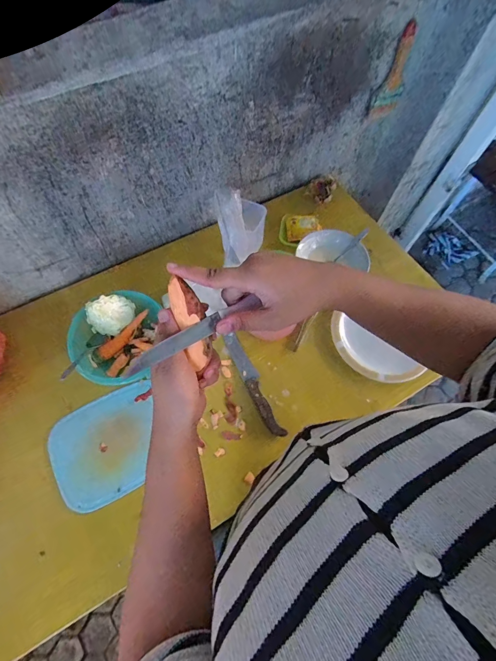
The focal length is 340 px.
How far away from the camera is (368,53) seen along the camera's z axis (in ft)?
2.336

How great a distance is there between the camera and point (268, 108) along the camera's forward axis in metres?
0.698

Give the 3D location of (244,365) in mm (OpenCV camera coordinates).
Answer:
(-7, 73, 694)

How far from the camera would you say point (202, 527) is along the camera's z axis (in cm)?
34.1

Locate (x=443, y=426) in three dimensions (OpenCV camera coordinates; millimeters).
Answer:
(145, 72, 250)

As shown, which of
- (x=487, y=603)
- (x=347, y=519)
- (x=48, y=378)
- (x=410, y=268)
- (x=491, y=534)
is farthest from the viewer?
(x=410, y=268)

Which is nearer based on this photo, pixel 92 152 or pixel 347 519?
pixel 347 519

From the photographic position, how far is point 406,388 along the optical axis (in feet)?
2.165

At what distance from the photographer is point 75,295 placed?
0.780 m

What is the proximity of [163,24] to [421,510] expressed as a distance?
2.217 feet

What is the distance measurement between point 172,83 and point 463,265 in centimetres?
168.3

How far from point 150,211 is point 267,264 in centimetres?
52.5

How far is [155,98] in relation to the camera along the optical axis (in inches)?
22.07

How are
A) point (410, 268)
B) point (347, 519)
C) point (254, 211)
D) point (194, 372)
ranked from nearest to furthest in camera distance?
1. point (347, 519)
2. point (194, 372)
3. point (254, 211)
4. point (410, 268)

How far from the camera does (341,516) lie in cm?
22.5

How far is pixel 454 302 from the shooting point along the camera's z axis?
0.362 metres

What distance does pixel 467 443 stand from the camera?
0.228m

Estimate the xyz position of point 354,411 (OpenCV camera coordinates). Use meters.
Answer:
(0.215, 0.164, 0.684)

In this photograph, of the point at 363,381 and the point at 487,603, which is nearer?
the point at 487,603

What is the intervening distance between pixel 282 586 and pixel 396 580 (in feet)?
0.227

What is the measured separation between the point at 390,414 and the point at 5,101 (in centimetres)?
62.4

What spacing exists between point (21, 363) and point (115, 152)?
45.9 cm

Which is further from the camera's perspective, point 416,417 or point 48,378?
point 48,378
